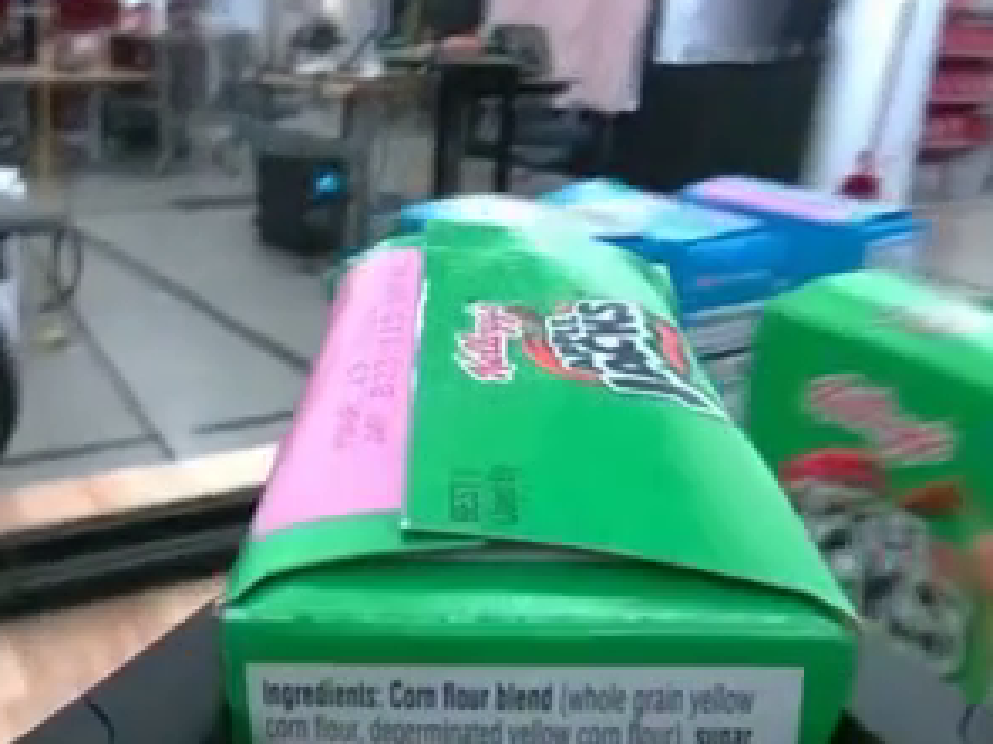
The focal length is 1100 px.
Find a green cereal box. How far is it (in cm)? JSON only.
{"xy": [543, 641], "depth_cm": 7.2}
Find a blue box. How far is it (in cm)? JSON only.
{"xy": [839, 233], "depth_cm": 35.0}
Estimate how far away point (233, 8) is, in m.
5.41
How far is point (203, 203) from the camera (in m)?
5.73
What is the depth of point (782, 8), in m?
5.07
